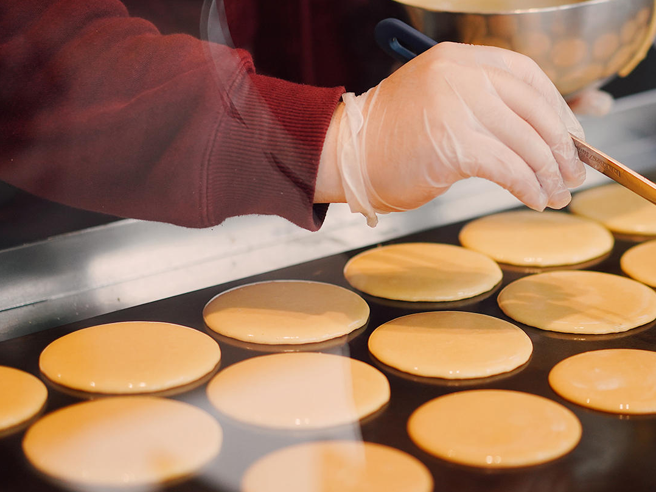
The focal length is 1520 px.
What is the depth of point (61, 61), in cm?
77.8
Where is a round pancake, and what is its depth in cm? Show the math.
Location: (122, 442)
Edge pixels: (22, 447), (219, 437)
Span in the image = sqrt((219 - 22)**2 + (447 - 437)**2) = 197 px
Real span ~ 9.6 cm
Depth = focal length * real span / span in the image = 1520 * 9.6 / 197 = 74.1 cm
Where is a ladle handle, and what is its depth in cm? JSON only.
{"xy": [650, 192], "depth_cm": 84.2}
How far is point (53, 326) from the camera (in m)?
0.849
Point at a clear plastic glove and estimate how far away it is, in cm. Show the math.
Location: (451, 133)
Edge pixels: (322, 152), (572, 118)
Span in the image = sqrt((572 - 322)**2 + (152 - 118)**2) = 252 px
Real span ~ 13.6 cm
Depth = focal length * real span / span in the image = 1520 * 13.6 / 252 = 82.0 cm
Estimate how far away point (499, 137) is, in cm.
81.1
